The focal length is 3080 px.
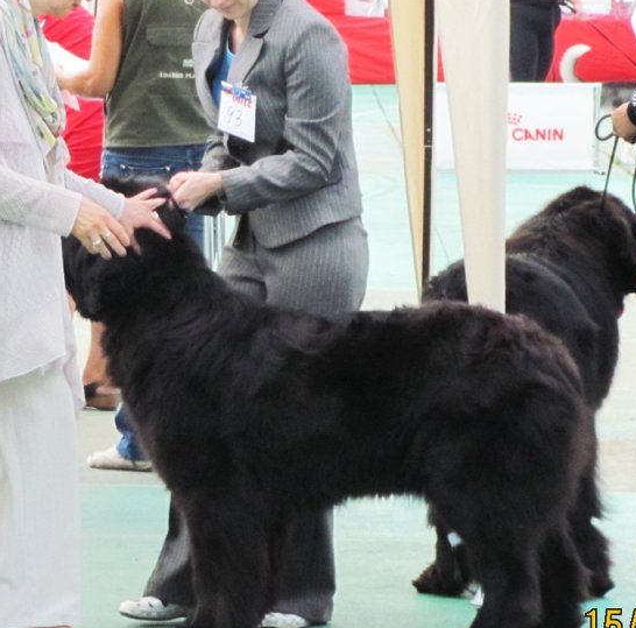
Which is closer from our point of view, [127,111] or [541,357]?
[541,357]

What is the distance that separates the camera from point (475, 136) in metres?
7.91

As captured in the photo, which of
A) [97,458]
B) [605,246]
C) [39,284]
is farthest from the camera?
[97,458]

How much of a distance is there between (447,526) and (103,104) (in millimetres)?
5912

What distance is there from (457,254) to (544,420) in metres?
11.8

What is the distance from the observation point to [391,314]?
7892 millimetres

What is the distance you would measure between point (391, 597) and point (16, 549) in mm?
1681

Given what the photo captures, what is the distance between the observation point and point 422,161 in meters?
9.23

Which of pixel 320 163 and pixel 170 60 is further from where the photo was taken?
pixel 170 60

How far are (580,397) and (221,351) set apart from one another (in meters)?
0.94

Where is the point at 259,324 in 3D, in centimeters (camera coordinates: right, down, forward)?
(-15, 3, 792)

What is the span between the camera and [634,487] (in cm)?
1141

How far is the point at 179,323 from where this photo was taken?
7863mm

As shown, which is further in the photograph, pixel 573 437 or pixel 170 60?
pixel 170 60

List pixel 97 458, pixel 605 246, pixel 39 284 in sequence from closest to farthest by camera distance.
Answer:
pixel 39 284 → pixel 605 246 → pixel 97 458

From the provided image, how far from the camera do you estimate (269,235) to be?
8.31 metres

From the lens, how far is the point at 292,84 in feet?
26.5

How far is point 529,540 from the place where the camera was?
25.5ft

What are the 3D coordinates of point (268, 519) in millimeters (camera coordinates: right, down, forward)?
(-128, 529, 7951)

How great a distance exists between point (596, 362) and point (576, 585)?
112 cm

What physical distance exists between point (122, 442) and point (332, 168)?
3785 mm

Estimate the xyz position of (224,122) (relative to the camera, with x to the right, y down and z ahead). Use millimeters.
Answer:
(-252, -513, 8267)

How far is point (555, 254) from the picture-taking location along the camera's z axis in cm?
945
